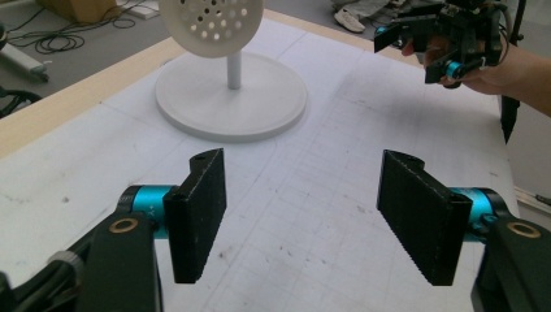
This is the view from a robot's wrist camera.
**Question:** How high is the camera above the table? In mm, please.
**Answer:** 236

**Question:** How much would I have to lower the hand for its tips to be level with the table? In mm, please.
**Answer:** 150

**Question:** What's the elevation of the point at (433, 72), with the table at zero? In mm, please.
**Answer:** 102

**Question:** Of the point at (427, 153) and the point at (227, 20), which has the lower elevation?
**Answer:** point at (427, 153)

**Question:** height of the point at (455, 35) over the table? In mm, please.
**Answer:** 122

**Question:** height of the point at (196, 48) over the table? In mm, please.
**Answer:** 97

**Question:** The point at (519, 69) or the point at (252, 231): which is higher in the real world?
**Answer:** point at (519, 69)

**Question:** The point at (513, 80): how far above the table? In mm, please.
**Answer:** 83

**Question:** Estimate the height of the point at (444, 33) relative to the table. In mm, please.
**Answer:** 117

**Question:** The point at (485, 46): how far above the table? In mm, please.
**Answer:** 124

